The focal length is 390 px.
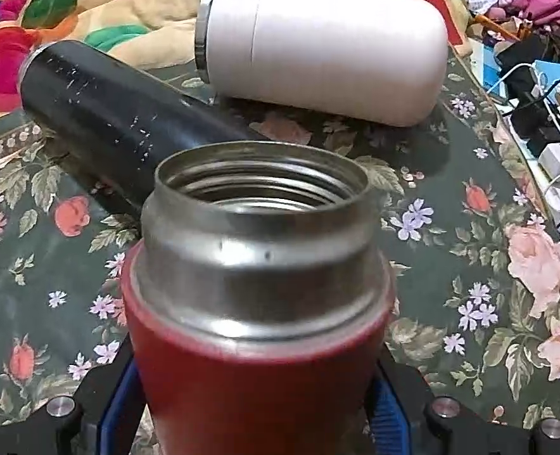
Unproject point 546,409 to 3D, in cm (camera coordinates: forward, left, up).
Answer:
(15.4, -14.3, -9.4)

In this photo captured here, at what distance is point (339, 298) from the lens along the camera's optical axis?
0.241ft

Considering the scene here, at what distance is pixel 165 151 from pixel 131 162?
0.062 feet

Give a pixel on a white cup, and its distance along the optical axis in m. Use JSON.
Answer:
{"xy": [316, 46], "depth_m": 0.187}

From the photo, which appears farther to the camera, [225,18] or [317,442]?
[225,18]

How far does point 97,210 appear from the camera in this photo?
203 mm

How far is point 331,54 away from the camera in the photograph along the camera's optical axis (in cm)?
18.9

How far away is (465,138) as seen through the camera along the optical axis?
242mm

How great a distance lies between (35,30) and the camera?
0.477m

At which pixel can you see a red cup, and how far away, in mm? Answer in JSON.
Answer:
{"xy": [249, 414], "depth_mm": 73}

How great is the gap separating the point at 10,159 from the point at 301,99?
20.5 cm

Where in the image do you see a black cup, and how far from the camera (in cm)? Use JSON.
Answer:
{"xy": [121, 121], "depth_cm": 16.4}

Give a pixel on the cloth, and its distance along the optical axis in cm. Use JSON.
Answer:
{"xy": [476, 269], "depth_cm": 19.5}

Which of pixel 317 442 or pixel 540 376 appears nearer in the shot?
pixel 317 442

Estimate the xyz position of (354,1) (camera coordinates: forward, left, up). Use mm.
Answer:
(181, -41, 120)

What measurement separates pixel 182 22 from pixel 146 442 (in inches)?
20.18

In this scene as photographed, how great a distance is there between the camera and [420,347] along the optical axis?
0.173 meters

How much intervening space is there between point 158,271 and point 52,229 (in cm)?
16.4

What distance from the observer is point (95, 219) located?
0.200m

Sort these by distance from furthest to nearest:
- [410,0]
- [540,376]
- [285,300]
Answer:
[410,0], [540,376], [285,300]

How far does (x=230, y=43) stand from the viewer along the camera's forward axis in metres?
0.191
